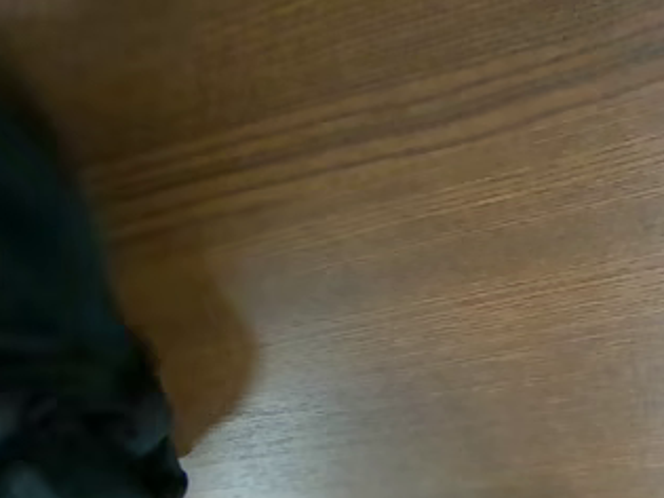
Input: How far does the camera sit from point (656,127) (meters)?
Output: 0.250
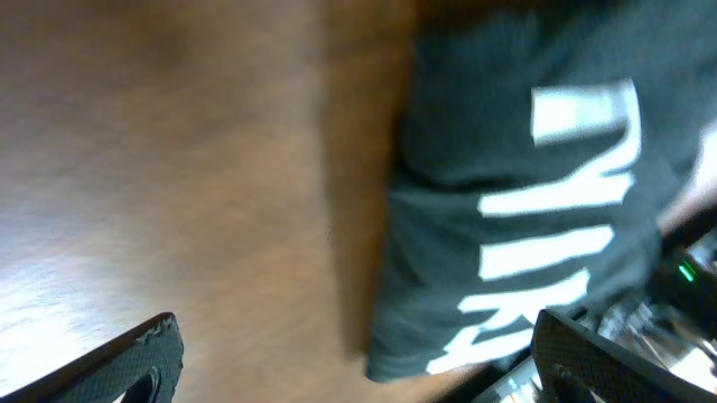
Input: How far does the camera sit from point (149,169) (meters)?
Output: 0.112
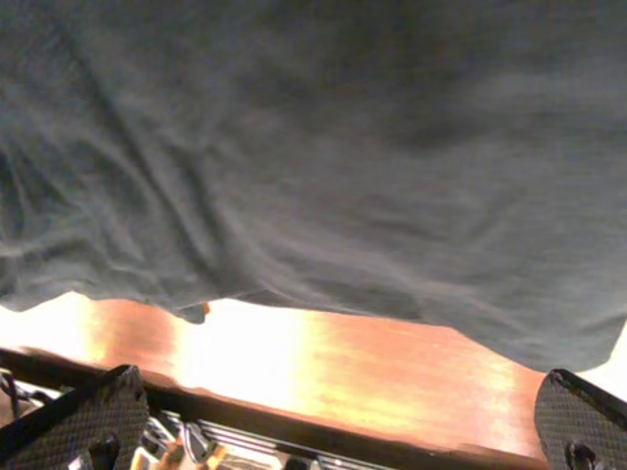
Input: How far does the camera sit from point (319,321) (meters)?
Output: 0.265
